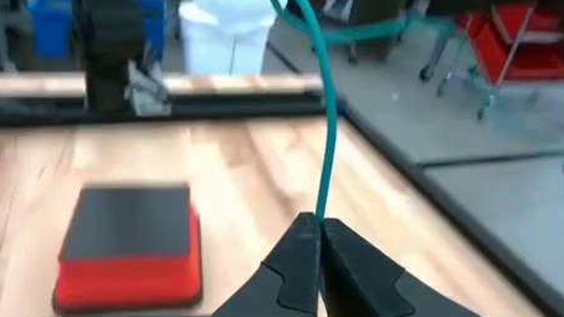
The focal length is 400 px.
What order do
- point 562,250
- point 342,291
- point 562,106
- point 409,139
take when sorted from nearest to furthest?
point 342,291 → point 562,250 → point 409,139 → point 562,106

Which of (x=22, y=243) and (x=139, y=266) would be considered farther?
(x=22, y=243)

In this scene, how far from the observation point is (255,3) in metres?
1.797

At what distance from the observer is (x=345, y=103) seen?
692 millimetres

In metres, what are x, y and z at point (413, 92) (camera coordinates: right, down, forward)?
(1.018, -0.512, 3.123)

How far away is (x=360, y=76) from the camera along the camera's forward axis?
3.299 m

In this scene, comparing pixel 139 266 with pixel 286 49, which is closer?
pixel 139 266

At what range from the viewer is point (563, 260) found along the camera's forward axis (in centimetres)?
164.2

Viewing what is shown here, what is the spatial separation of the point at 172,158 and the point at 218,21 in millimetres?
1494

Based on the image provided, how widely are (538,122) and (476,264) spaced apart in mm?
3094

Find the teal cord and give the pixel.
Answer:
[321, 206]

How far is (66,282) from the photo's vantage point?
0.959 feet

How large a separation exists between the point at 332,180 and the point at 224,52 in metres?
1.554

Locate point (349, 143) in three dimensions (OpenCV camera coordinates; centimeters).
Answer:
(10.3, -2.3, 61.4)

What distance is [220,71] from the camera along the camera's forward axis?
1.988 m

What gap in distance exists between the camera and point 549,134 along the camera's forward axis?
2.793m

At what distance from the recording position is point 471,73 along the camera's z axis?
10.415ft

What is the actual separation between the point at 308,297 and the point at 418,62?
4.018 meters
